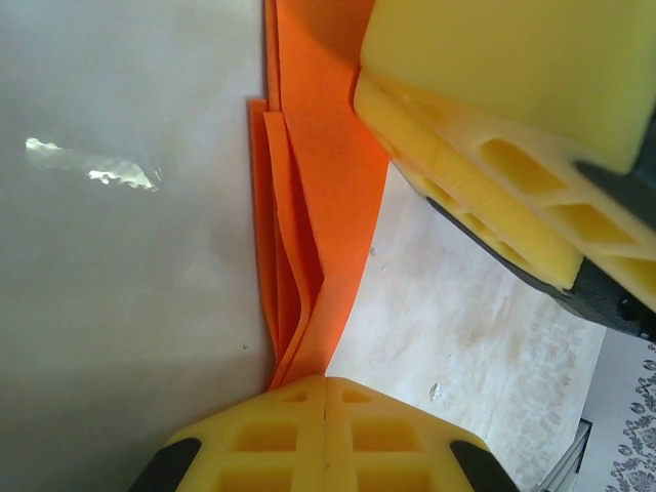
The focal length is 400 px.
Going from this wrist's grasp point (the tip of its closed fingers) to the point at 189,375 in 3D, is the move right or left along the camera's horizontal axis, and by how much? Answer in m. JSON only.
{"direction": "left", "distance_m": 0.024}

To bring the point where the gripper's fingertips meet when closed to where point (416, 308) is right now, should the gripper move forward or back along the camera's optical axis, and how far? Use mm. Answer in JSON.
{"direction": "forward", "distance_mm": 28}

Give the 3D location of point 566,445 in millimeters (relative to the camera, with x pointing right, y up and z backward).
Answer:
(264, -211, -429)

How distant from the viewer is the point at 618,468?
530mm

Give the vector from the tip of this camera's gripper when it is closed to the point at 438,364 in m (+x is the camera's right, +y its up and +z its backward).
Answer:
(0.040, -0.006, -0.048)

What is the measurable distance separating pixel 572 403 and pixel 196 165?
457 mm

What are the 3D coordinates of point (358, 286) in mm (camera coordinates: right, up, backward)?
(8, -8, -92)

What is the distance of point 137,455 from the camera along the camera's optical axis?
0.219ft

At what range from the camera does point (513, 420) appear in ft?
0.784

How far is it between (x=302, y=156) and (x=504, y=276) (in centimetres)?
13.2

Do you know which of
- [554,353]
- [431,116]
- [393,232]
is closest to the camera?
[431,116]

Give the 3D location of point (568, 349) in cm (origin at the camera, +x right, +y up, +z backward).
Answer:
(19.4, -7.8, -31.4)

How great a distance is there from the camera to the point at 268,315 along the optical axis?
0.256 ft

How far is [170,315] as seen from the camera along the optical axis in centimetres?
6.5

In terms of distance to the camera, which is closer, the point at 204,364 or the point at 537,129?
the point at 537,129

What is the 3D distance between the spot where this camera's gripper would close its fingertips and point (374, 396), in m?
0.018

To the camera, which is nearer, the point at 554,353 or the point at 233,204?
the point at 233,204

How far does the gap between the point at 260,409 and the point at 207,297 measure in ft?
0.075

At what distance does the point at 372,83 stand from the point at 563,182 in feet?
0.118

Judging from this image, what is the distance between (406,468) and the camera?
0.058m

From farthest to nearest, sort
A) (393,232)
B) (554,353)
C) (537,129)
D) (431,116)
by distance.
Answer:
(554,353) > (393,232) > (431,116) > (537,129)

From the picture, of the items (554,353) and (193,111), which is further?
(554,353)

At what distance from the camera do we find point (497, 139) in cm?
5.4

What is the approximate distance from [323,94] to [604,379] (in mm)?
647

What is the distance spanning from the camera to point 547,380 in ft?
0.935

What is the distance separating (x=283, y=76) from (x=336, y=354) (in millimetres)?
64

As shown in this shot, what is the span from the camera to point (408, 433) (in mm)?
69
